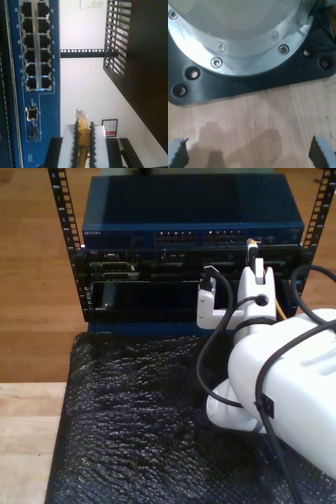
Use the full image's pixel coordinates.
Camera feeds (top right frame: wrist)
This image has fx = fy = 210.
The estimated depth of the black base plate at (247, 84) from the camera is 17 cm.
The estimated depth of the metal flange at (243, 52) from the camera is 16 cm.
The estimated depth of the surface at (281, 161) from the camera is 17 cm.
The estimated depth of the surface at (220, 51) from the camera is 16 cm.
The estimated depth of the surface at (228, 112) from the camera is 18 cm.
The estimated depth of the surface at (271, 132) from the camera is 17 cm.
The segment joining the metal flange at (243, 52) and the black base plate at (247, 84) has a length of 3 cm.
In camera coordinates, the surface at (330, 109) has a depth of 17 cm.
